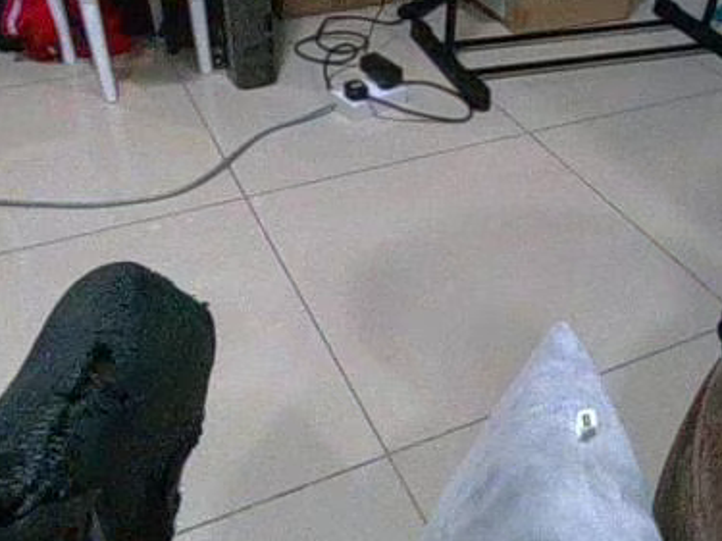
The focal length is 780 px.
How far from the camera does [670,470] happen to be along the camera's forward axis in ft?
1.763

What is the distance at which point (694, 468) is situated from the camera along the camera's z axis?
49.1cm

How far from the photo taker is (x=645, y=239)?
3.981ft

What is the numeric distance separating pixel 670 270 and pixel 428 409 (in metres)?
0.458

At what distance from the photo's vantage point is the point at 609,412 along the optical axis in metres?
0.529

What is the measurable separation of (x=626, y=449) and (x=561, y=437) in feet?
0.157

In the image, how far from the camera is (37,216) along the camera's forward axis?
1287mm

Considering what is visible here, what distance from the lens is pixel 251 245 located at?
122.1cm

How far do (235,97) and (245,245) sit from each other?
464mm

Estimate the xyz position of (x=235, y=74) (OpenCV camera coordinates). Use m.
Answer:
(-0.248, -0.393, 1.581)

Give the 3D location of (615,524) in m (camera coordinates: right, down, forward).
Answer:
(0.143, 0.142, 0.438)

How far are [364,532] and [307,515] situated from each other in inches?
2.65

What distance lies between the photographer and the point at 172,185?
134.5 centimetres

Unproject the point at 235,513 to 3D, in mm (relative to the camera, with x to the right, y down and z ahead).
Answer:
(-136, 266, 885)

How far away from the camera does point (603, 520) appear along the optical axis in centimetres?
43.9

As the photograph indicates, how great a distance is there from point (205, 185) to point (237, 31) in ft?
1.223

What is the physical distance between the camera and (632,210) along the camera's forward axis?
50.02 inches
